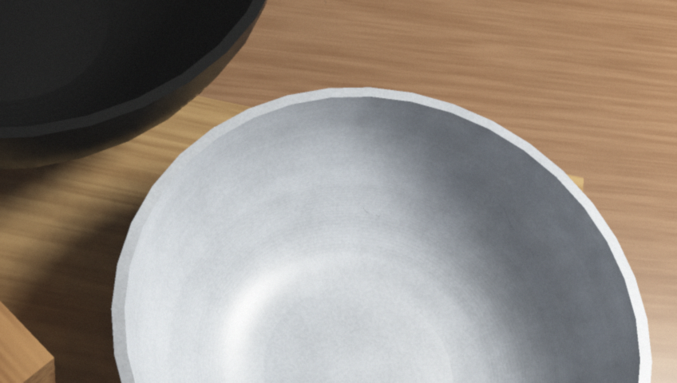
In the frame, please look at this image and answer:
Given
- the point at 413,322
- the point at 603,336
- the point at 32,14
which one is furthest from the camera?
the point at 32,14

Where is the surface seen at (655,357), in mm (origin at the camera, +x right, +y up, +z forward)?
(93, -49, 358)

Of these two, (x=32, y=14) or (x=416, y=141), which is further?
(x=32, y=14)

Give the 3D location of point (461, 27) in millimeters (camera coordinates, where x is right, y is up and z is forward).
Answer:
(41, 55, 408)

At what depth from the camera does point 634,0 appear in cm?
42.8

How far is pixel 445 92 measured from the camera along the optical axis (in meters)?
0.393

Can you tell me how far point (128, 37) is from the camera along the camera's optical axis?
1.229 feet

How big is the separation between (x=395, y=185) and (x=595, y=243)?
60 mm

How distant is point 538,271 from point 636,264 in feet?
0.155

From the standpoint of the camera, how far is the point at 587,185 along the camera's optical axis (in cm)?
38.5

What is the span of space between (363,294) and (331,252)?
15 mm

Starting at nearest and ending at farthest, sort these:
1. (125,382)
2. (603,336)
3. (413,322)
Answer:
(125,382)
(603,336)
(413,322)

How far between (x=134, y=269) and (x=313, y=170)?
0.067 meters

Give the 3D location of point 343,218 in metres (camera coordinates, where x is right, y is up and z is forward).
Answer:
(0.001, -0.008, 0.351)

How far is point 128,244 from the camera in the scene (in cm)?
29.7

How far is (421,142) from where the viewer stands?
0.344 m

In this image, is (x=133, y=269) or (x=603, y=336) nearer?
(x=133, y=269)

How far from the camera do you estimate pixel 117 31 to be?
1.233 feet

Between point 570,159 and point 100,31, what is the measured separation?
6.00 inches

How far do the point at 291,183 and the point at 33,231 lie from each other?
0.073m

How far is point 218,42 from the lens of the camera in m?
0.348

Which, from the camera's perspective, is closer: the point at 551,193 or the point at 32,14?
the point at 551,193

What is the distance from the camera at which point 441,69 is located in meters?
0.397
